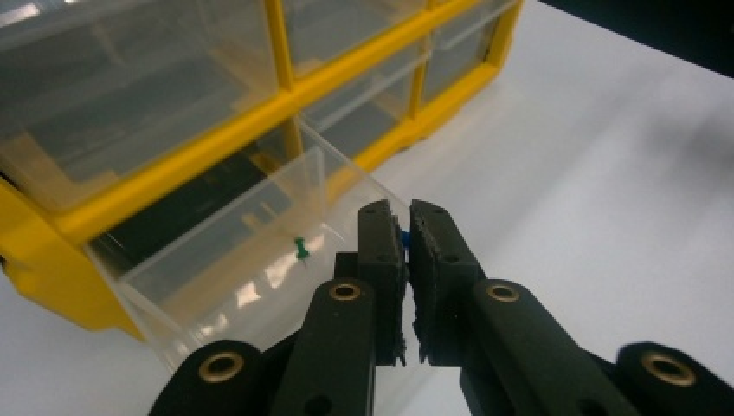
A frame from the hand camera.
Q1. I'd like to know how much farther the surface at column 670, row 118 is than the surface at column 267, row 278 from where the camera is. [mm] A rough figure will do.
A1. 110

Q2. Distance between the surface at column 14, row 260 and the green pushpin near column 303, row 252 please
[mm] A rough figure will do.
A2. 141

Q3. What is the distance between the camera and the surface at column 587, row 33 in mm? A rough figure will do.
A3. 462

